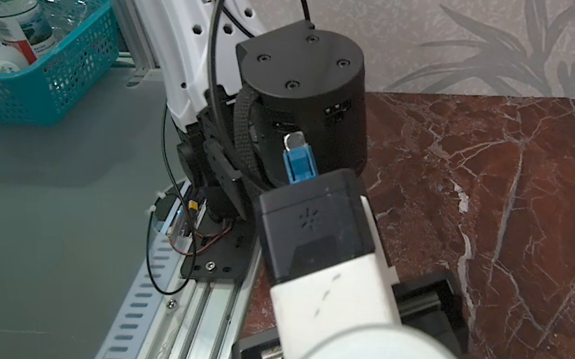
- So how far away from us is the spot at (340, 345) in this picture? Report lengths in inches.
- 3.3 inches.
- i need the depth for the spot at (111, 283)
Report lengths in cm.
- 53.9 centimeters.
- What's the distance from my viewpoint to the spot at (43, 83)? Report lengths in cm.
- 70.5 centimeters.
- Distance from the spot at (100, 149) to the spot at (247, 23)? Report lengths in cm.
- 46.8 centimeters.
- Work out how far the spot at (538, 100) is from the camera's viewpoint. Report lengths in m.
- 0.629 meters.
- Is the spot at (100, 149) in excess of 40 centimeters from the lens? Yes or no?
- Yes.
